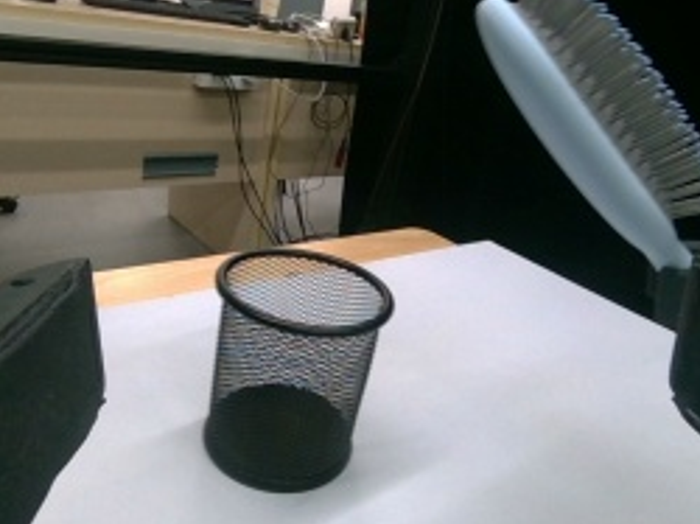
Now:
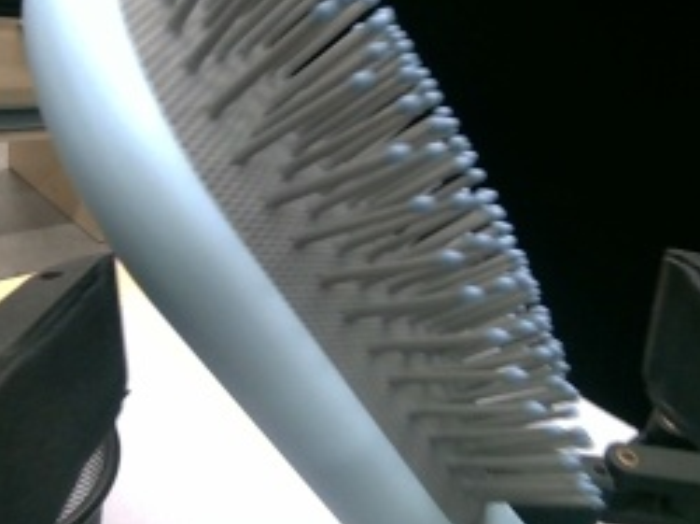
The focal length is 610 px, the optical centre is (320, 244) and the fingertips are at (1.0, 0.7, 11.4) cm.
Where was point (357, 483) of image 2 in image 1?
[616, 181]
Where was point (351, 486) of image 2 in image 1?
[613, 183]
